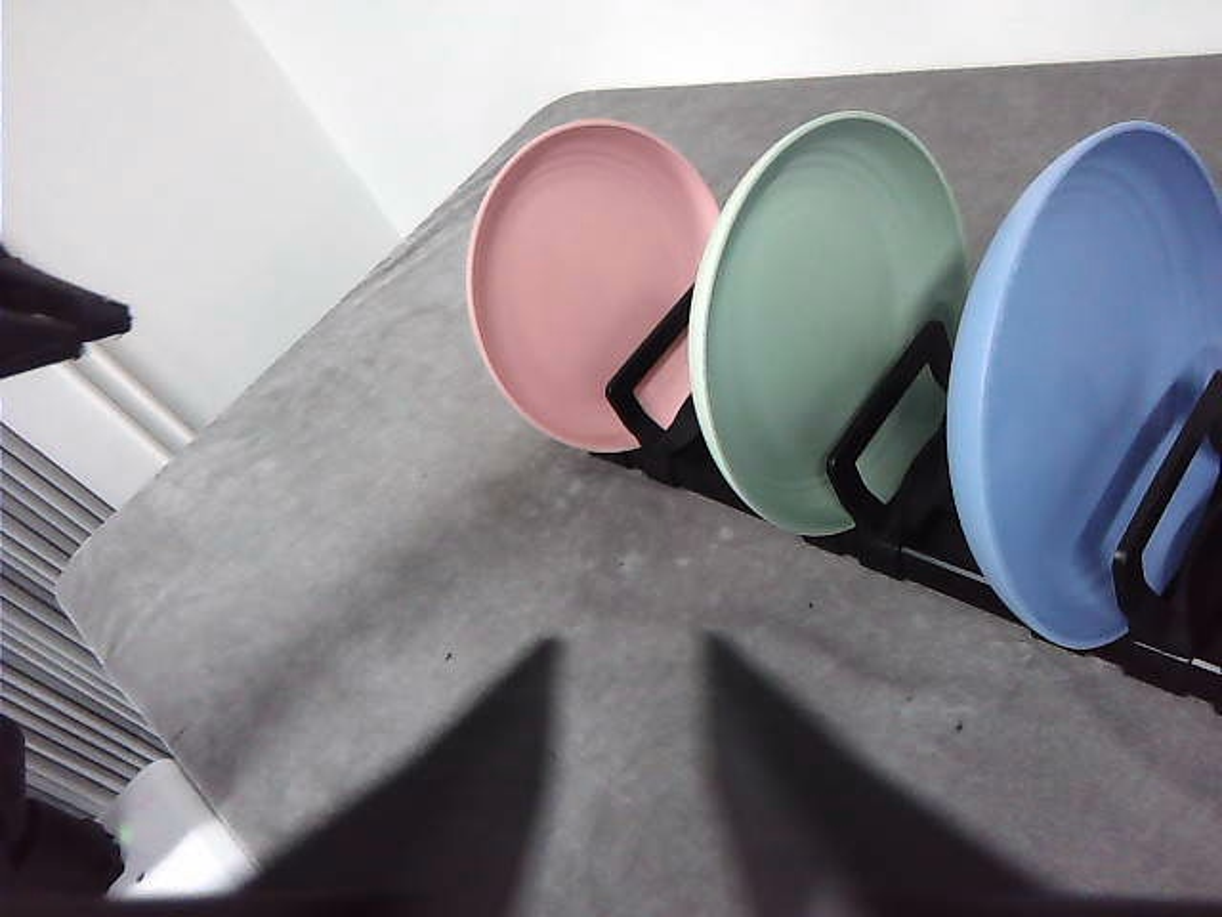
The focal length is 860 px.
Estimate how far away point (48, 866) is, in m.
0.495
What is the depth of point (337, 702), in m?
0.551
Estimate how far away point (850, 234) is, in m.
0.423
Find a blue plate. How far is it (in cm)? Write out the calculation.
Pixel: (1089, 344)
Edge pixels: (1000, 594), (1167, 130)
Size in the image = √((1167 − 1000)² + (594 − 130)²) = 493 px
True size ≈ 18.8 cm
Depth = focal length × true size ÷ size in the image = 860 × 18.8 ÷ 493 = 32.8 cm
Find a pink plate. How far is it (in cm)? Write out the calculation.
Pixel: (596, 220)
Edge pixels: (526, 417), (628, 125)
Size in the image = √((628 − 526)² + (417 − 125)²) = 309 px
True size ≈ 19.1 cm
Depth = focal length × true size ÷ size in the image = 860 × 19.1 ÷ 309 = 53.2 cm
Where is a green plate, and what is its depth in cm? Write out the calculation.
Pixel: (833, 256)
Edge pixels: (727, 478), (912, 135)
Size in the image = √((912 − 727)² + (478 − 135)²) = 390 px
True size ≈ 18.8 cm
Depth = focal length × true size ÷ size in the image = 860 × 18.8 ÷ 390 = 41.5 cm
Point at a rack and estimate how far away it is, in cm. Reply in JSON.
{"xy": [905, 535], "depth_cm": 43.4}
